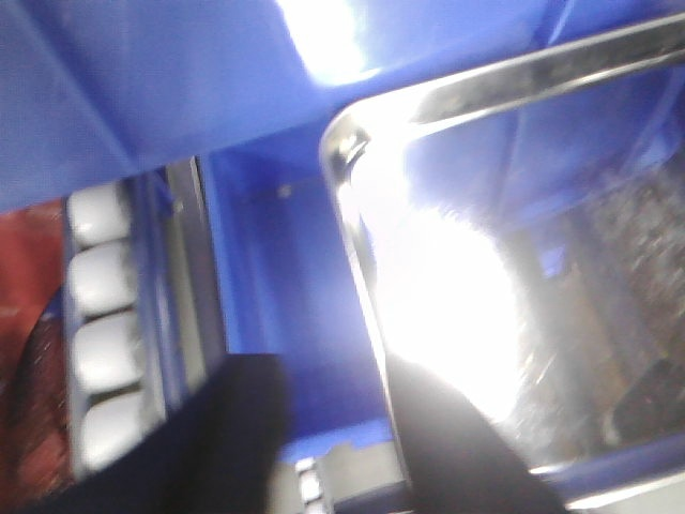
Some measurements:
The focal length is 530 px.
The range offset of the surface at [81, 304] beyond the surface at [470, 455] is 203 mm.
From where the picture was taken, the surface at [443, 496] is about 76 mm away.
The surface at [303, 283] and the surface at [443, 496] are 688 mm apart.
